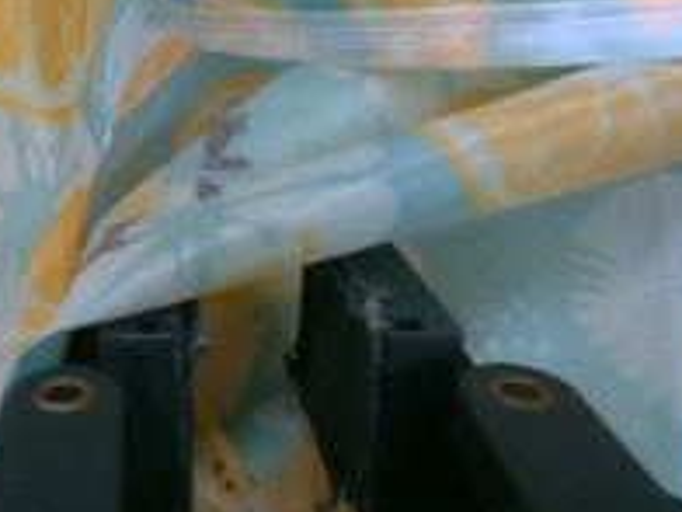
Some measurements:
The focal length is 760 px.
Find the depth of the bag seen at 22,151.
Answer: 12.4 centimetres.
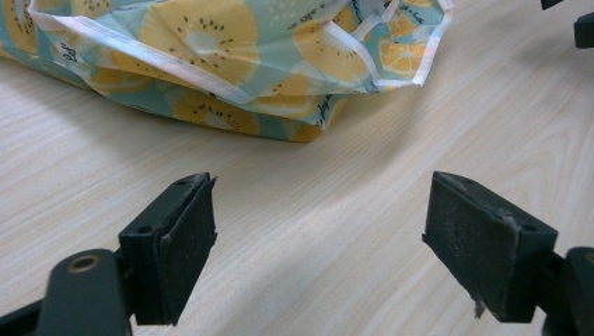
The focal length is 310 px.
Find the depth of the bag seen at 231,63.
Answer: 12.2 centimetres.
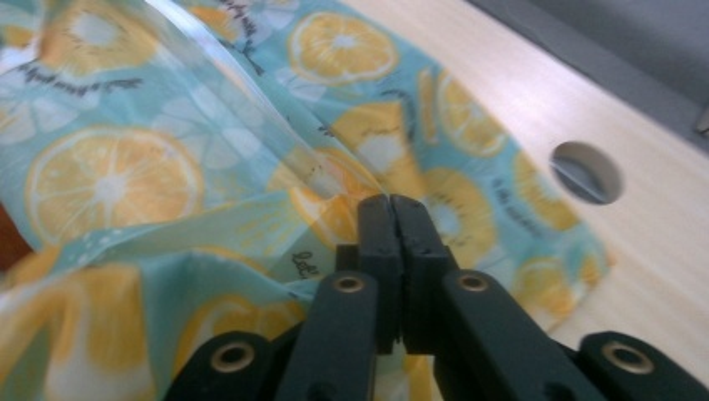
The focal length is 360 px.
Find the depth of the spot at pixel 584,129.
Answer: 24.6 centimetres.
